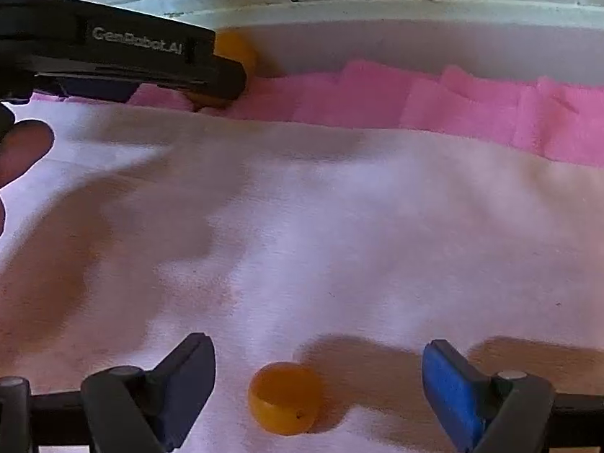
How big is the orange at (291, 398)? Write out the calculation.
Physical span ≈ 2.4 cm
Opposite edges: (248, 398), (322, 398)
Span in the image = 322 - 248 = 74 px
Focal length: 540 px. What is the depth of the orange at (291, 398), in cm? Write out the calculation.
Distance = focal length × physical span / span in the image = 540 × 2.4 / 74 = 17.5 cm
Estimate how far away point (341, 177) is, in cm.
21.9
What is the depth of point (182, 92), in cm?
27.0
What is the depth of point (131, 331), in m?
0.204
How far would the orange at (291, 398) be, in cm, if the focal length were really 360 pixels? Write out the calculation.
Distance = focal length × physical span / span in the image = 360 × 2.4 / 74 = 11.7 cm
